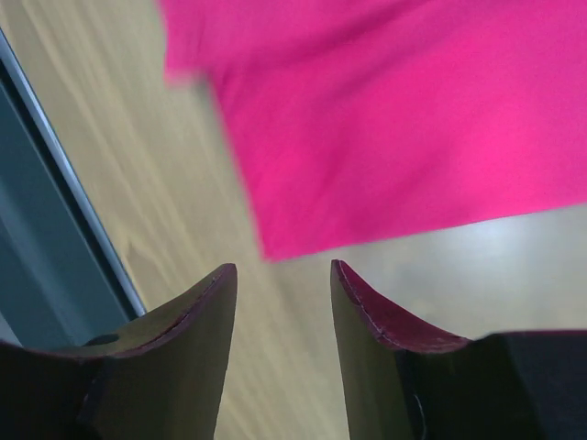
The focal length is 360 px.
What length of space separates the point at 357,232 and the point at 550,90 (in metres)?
0.105

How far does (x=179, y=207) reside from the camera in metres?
0.219

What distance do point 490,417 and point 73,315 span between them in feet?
1.026

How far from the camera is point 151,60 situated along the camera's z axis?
0.191m

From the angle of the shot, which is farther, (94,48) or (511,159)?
(94,48)

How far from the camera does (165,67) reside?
190 millimetres

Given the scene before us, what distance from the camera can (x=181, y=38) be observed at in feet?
0.595

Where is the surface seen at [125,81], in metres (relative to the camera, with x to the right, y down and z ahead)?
(-0.094, -0.079, 0.200)

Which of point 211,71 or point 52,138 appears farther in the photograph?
point 52,138

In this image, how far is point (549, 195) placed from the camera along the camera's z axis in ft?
0.532

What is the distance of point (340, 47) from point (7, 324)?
1.122 ft

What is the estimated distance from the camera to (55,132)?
22.5cm

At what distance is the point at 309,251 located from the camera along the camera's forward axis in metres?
0.205

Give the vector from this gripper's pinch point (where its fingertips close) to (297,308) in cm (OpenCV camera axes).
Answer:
(0.7, 3.3, 7.3)

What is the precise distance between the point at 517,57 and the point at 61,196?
27.0cm

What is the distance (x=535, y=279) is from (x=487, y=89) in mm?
96

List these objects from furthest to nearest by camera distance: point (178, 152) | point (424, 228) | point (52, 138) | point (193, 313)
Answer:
point (52, 138), point (178, 152), point (424, 228), point (193, 313)

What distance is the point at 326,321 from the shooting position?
220 mm

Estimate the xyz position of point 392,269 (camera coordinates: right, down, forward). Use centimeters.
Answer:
(5.2, 2.5, 19.6)

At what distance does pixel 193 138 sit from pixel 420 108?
0.119 m

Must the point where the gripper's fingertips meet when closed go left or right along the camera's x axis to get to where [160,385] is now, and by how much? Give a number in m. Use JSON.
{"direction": "left", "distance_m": 0.020}

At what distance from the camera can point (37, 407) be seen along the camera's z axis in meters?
0.041

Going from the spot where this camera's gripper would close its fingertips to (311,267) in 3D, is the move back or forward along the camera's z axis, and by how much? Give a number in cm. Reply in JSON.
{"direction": "forward", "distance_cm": 6.0}

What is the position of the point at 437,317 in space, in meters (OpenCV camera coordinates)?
(0.079, 0.052, 0.199)

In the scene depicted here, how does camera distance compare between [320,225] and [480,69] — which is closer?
[480,69]

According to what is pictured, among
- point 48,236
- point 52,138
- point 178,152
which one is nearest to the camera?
point 178,152

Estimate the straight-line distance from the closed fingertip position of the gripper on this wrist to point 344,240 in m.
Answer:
0.058
